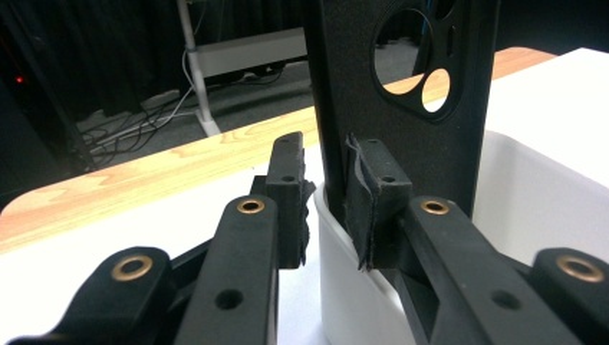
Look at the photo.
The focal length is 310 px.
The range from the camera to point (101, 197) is 0.277 metres.
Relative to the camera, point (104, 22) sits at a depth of 1.506 metres.
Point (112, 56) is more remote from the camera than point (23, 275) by 1.397 metres.
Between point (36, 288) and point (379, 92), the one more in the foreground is point (379, 92).
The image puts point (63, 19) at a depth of 1.400 metres.
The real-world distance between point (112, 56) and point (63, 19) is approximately 0.241 metres.
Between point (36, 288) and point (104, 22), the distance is 1.739 metres.
